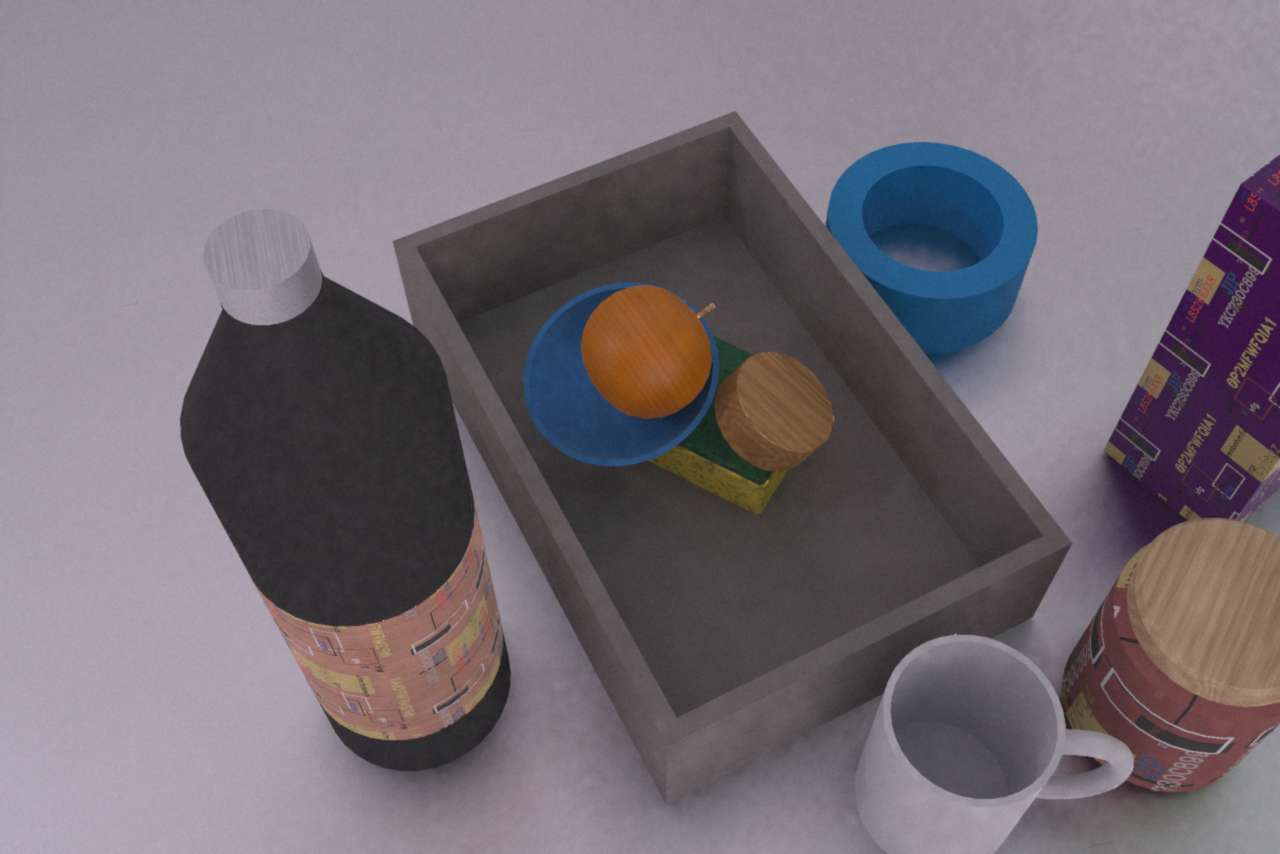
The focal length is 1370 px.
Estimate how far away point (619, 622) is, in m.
0.58
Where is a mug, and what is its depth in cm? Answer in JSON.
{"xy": [970, 749], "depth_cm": 62.1}
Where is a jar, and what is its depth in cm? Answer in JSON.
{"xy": [1184, 654], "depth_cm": 53.0}
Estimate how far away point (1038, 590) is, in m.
0.63
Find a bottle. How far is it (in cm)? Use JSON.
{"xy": [347, 497], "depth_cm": 42.6}
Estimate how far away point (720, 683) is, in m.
0.64
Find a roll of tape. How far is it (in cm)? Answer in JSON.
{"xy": [951, 206], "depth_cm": 77.8}
